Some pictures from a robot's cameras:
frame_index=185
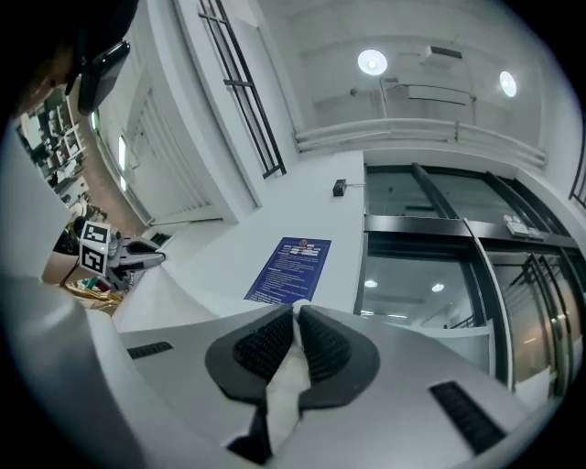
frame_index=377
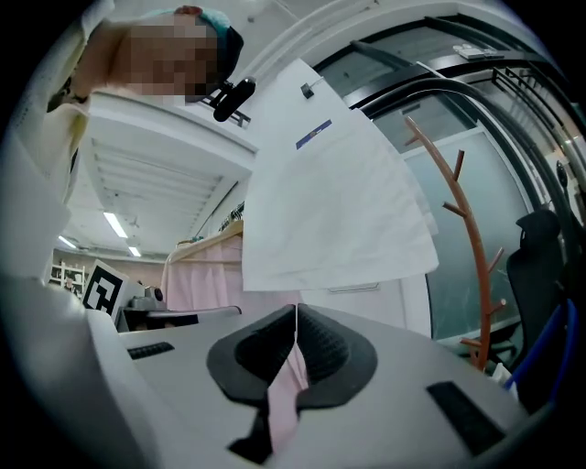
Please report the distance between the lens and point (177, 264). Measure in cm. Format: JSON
{"answer_cm": 29.7}
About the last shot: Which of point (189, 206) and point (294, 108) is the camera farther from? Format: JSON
{"answer": "point (189, 206)"}
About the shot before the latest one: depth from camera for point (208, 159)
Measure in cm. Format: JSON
{"answer_cm": 91.6}
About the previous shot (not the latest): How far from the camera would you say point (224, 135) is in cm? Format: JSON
{"answer_cm": 96.3}
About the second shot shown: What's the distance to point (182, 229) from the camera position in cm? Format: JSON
{"answer_cm": 286.3}
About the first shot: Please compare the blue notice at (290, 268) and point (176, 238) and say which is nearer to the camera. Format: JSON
{"answer": "blue notice at (290, 268)"}
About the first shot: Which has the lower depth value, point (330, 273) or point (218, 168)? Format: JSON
{"answer": "point (330, 273)"}
